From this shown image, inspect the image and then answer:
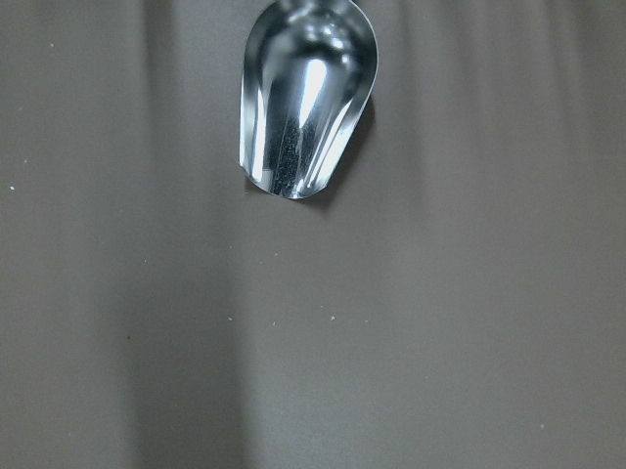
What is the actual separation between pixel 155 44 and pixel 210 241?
16.5cm

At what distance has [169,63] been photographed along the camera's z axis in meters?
0.36

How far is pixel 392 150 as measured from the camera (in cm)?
36.1

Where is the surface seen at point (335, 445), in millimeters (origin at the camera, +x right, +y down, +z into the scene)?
(16, 163, 347)

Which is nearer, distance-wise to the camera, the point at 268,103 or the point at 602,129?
the point at 268,103

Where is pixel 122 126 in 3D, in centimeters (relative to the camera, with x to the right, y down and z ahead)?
(-15.1, -8.4, 35.7)

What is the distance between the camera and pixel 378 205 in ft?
1.18

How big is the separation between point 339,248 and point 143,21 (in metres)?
0.24

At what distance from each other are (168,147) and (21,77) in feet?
0.43

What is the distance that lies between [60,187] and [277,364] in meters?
0.22

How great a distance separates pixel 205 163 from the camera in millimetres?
357

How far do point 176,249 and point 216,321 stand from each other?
6.4 centimetres

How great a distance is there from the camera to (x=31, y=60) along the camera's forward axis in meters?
0.36

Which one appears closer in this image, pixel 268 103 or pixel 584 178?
pixel 268 103

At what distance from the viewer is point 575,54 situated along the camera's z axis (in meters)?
0.37

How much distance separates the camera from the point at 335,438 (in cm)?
34.7

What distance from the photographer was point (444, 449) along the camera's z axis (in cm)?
34.9

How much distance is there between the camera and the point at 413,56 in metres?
0.37

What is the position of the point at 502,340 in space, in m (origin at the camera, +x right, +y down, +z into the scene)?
(0.147, 0.084, 0.355)
